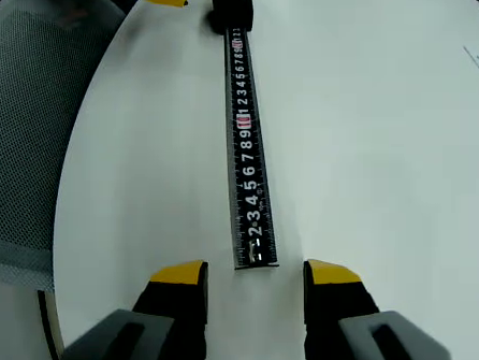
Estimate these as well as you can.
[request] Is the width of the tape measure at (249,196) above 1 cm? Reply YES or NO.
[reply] YES.
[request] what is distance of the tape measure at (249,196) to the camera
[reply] 5.6 in from the camera.
